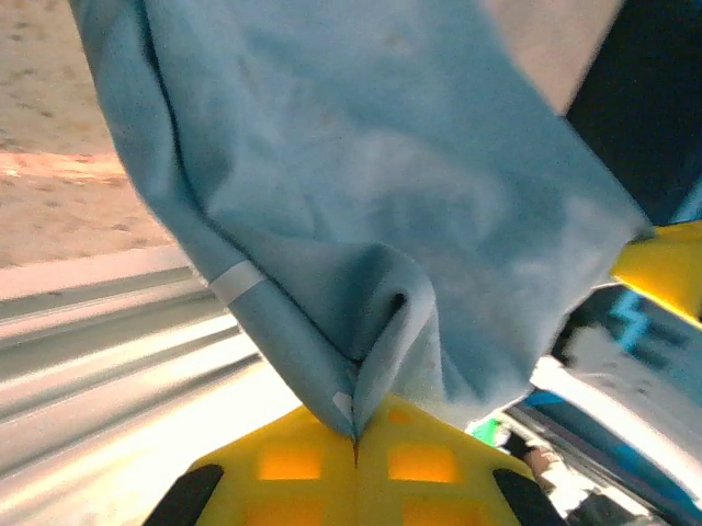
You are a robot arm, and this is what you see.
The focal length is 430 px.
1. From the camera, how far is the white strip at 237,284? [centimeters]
Somewhere near 9 cm.
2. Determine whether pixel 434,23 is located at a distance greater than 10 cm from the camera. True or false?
True
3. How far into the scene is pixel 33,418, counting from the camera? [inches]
Roughly 6 in from the viewpoint.
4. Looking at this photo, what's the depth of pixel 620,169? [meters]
The camera is 0.62 m from pixel 620,169.
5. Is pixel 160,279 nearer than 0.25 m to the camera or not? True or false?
True
